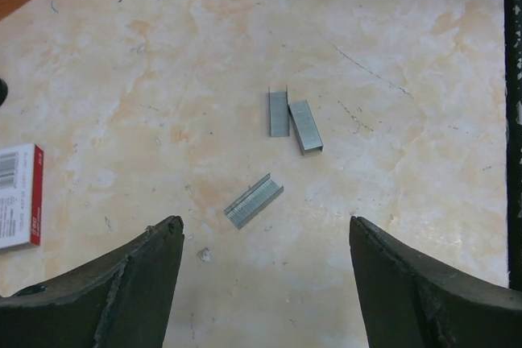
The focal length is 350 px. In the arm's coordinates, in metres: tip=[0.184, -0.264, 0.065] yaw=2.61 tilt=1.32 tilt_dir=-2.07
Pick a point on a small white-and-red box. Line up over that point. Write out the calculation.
Small white-and-red box: at (2, 225)
Going straight down, the gripper lands at: (277, 256)
Error right in the image: about -0.160 m
Error up in the image: about 0.016 m
Image right, in the arm's axes = (cos(yaw), sin(yaw)) = (cos(2.61), sin(2.61)) = (-0.862, 0.507)
Image up, in the arm's axes = (-sin(yaw), cos(yaw)) = (-0.507, -0.862)
Move = error right * image right + error up * image up = -0.160 * (-0.862, 0.507) + 0.016 * (-0.507, -0.862) = (0.130, -0.095) m
Goal = tip + move = (0.184, -0.264) + (0.130, -0.095) = (0.314, -0.359) m
Length of the move = sqrt(0.130^2 + (-0.095)^2) = 0.161 m
Already lined up (within 0.02 m)? 0.161 >= 0.02, so no
